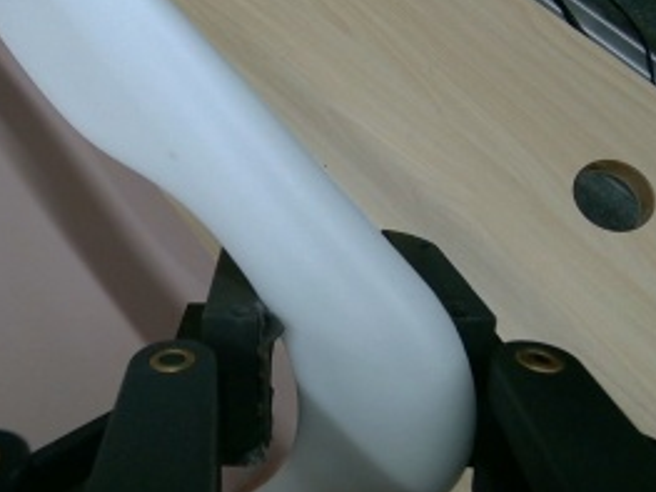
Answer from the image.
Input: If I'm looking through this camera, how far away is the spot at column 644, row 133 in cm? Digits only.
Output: 37
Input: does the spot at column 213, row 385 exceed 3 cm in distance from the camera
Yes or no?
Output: Yes
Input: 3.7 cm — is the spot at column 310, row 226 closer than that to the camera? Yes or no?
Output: No
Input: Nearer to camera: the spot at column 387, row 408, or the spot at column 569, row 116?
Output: spot at column 387, row 408
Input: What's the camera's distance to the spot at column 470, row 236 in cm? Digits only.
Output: 35
